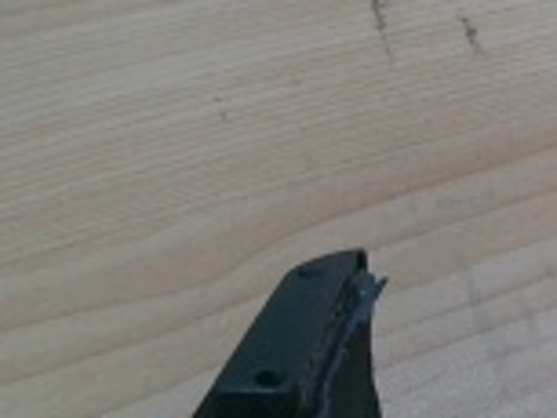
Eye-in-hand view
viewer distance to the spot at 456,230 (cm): 16
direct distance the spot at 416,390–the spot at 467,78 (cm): 8
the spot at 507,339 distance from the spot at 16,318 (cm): 10
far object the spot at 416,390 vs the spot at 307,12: spot at 307,12
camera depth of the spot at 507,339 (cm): 15
